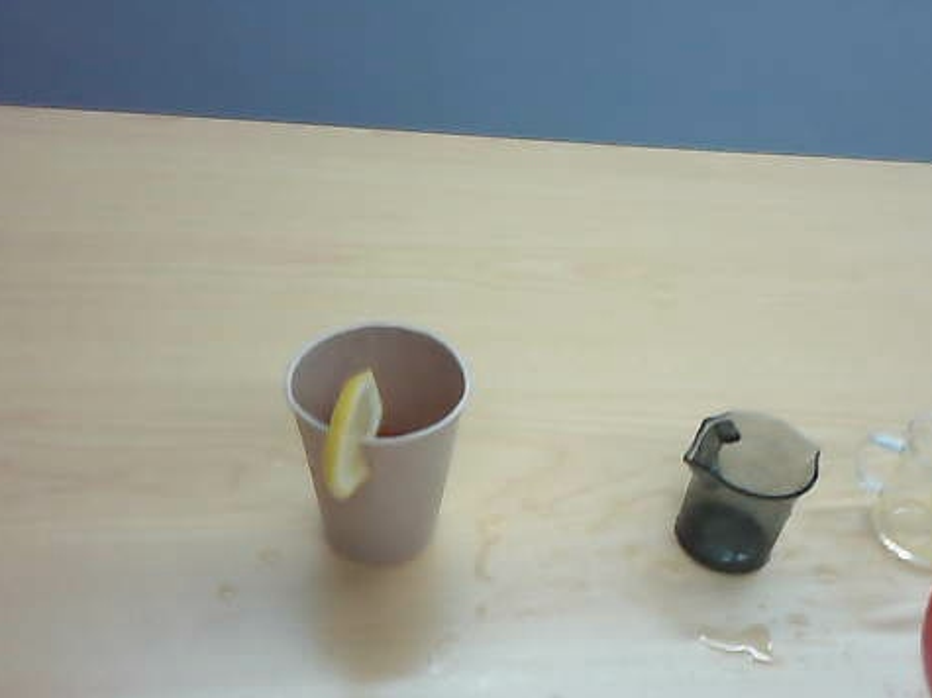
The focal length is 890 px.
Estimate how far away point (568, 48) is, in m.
1.586
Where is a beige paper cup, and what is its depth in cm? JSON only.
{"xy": [385, 524], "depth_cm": 38.6}
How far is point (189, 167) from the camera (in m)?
0.636
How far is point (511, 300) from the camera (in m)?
0.581
